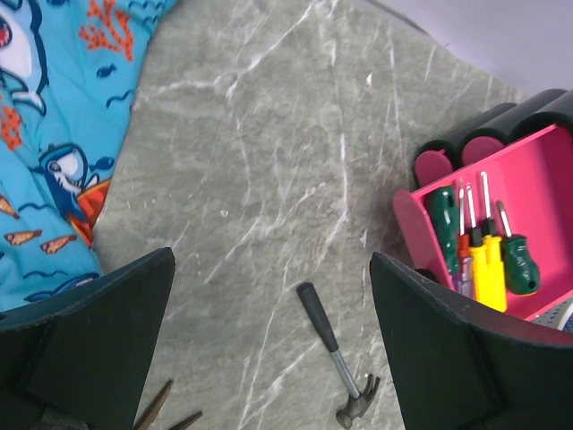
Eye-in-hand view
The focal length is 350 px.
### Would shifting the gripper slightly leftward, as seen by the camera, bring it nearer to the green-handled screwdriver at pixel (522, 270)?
no

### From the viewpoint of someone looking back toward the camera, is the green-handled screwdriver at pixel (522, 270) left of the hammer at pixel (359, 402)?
yes

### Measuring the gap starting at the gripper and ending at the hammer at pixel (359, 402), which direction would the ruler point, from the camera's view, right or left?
right

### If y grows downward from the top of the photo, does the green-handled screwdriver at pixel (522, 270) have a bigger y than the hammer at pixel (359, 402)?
no

